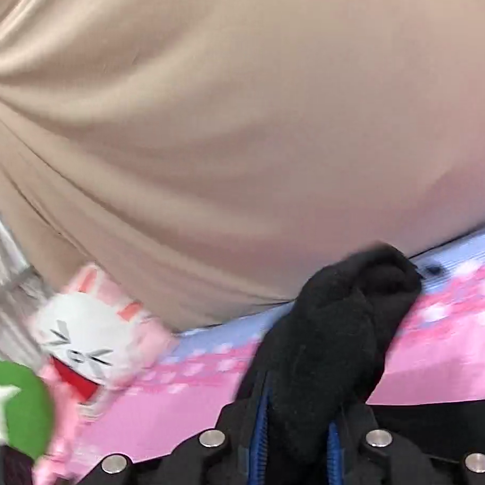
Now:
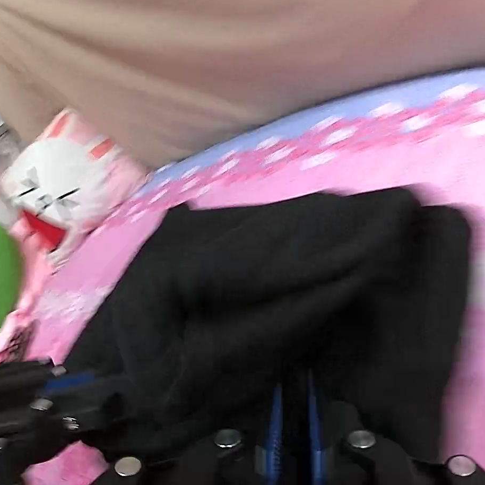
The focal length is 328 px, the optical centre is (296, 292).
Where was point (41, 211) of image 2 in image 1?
[73, 365]
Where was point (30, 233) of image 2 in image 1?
[61, 380]
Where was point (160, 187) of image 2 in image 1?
[195, 357]
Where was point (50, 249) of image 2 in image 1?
[82, 400]
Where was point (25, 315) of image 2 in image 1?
[62, 463]
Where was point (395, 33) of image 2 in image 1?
[410, 219]
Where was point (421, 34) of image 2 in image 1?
[431, 217]
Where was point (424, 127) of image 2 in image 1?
[444, 318]
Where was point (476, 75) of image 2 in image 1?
[479, 244]
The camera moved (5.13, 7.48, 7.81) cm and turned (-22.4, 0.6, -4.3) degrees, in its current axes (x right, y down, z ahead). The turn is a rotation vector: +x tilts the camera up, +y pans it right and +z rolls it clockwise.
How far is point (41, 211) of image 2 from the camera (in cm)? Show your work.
In image 1: (73, 365)
Lens distortion: too large to triangulate
Depth by eye: about 63.3 cm
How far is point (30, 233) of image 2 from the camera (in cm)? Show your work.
In image 1: (61, 380)
Lens distortion: too large to triangulate
Depth by eye: about 65.7 cm
